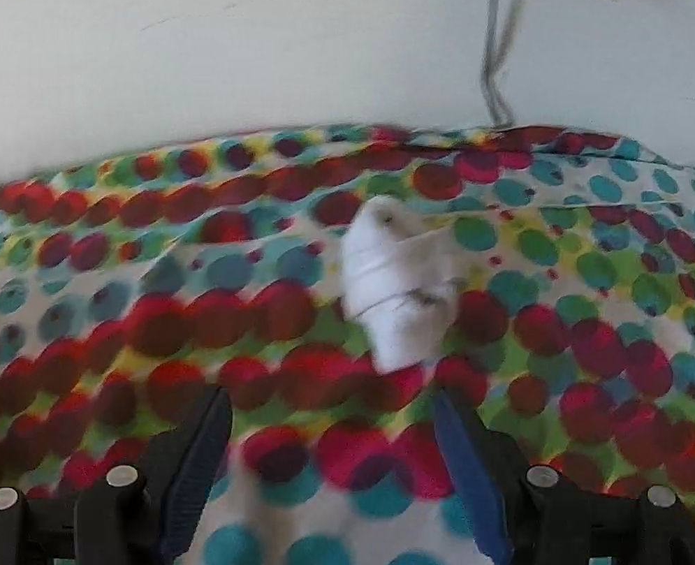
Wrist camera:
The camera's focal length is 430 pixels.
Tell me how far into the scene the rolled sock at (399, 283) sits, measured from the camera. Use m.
0.159
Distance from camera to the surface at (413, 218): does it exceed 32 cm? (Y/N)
N
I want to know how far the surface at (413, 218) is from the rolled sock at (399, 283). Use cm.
3.6
